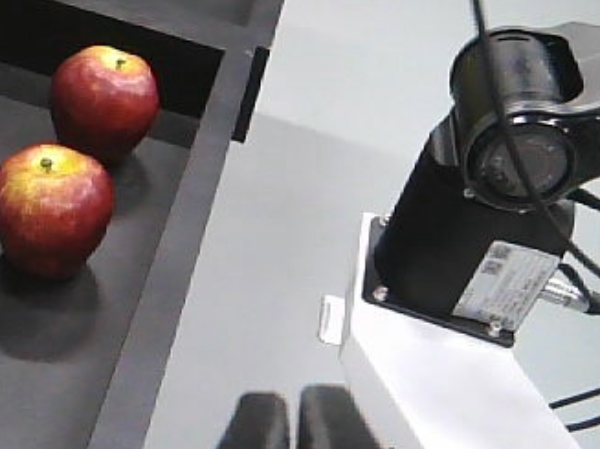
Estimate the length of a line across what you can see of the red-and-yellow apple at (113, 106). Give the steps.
Real size ≈ 7.5 cm
Edges: (54, 77), (151, 125)
Apparent size = √((151 − 54)² + (125 − 77)²) = 108 px
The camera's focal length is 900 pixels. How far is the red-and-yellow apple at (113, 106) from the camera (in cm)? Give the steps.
Depth = focal length × real size ÷ apparent size = 900 × 7.5 ÷ 108 = 62.5 cm
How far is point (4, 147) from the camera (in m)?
0.669
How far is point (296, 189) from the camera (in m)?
1.929
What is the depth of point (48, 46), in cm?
73.4
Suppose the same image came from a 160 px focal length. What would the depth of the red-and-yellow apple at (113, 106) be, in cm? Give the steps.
Depth = focal length × real size ÷ apparent size = 160 × 7.5 ÷ 108 = 11.1 cm
